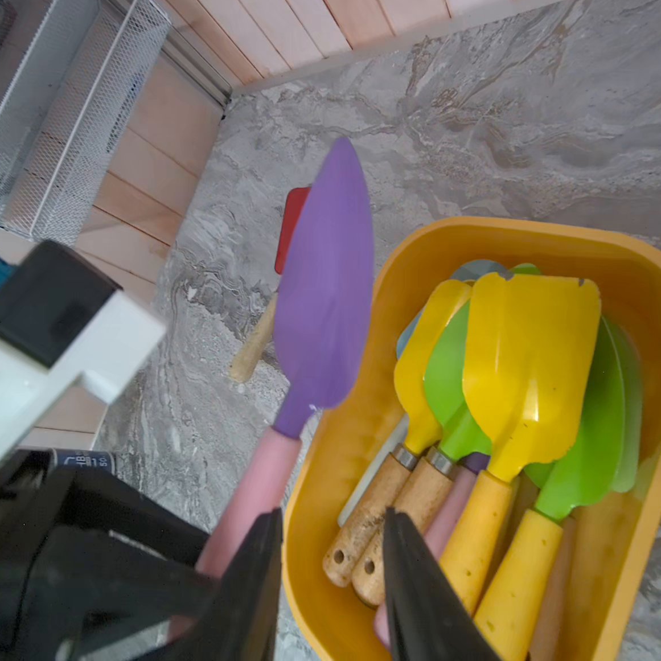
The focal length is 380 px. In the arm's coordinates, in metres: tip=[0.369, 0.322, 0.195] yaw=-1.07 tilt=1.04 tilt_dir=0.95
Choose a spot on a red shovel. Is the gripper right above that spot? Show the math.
Red shovel: at (241, 368)
Spot straight below the gripper: (494, 519)
Gap right in the picture ≈ -0.209 m
Gap up in the picture ≈ 0.112 m
Picture right, in the arm's axes = (cos(yaw), sin(yaw)) = (cos(-1.07), sin(-1.07)) = (0.480, -0.877)
Picture up, in the arm's axes = (-sin(yaw), cos(yaw)) = (0.877, 0.480)
Move = gap right × picture right + gap up × picture up = -0.209 × (0.480, -0.877) + 0.112 × (0.877, 0.480) = (-0.002, 0.237) m
Goal = tip + move = (0.369, 0.322) + (-0.002, 0.237) = (0.367, 0.559) m
Distance to move = √((-0.002)² + 0.237²) = 0.237 m
Lined up (within 0.02 m)? 0.237 ≥ 0.02, so no
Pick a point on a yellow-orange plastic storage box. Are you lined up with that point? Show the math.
Yellow-orange plastic storage box: at (651, 299)
Spot straight below the gripper: (494, 519)
Gap right in the picture ≈ 0.088 m
Gap up in the picture ≈ 0.093 m
Picture right, in the arm's axes = (cos(yaw), sin(yaw)) = (cos(-1.07), sin(-1.07)) = (0.480, -0.877)
Picture up, in the arm's axes = (-sin(yaw), cos(yaw)) = (0.877, 0.480)
Move = gap right × picture right + gap up × picture up = 0.088 × (0.480, -0.877) + 0.093 × (0.877, 0.480) = (0.124, -0.033) m
Goal = tip + move = (0.369, 0.322) + (0.124, -0.033) = (0.493, 0.289) m
Distance to move = √(0.124² + (-0.033)²) = 0.128 m
Lined up (within 0.02 m)? 0.128 ≥ 0.02, so no
